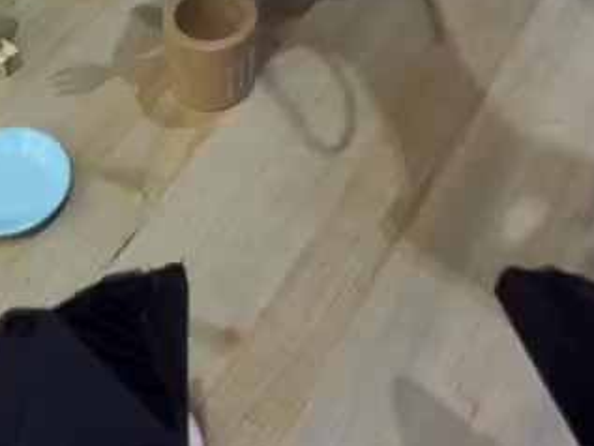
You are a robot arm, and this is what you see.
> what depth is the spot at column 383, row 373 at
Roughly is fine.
0.38 m.
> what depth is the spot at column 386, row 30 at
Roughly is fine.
0.50 m.
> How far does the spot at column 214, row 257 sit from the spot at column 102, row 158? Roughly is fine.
0.10 m.
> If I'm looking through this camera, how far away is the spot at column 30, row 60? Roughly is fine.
0.46 m.
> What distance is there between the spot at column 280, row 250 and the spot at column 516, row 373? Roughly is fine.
0.14 m.
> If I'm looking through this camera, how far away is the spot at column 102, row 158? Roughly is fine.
0.43 m.
